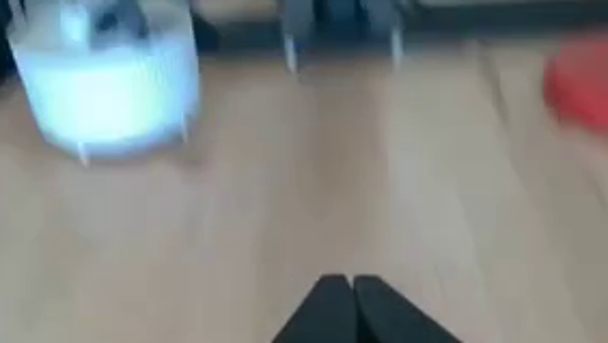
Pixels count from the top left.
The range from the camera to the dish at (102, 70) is 0.511 metres.
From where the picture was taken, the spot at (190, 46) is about 0.549 metres away.
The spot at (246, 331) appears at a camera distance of 0.415 metres.
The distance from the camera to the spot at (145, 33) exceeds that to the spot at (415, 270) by 0.070 metres.
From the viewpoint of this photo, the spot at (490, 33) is 0.701 metres away.
